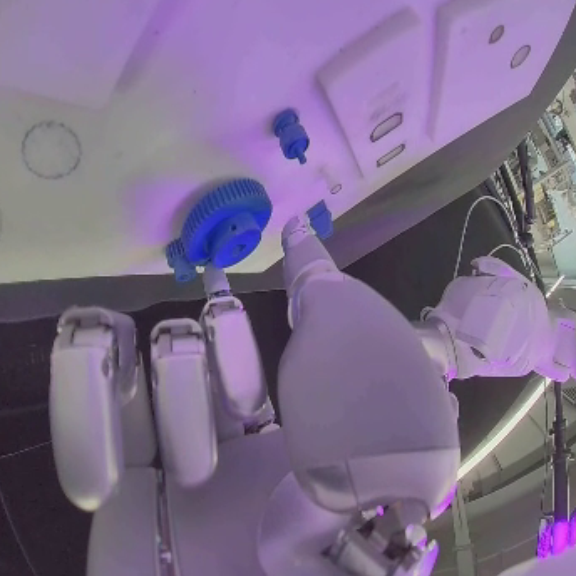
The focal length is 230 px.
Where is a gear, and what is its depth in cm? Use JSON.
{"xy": [223, 225], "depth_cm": 12.7}
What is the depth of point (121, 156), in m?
0.07
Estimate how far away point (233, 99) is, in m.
0.08
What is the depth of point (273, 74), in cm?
7.5
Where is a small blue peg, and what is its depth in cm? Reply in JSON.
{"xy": [290, 136], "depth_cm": 9.6}
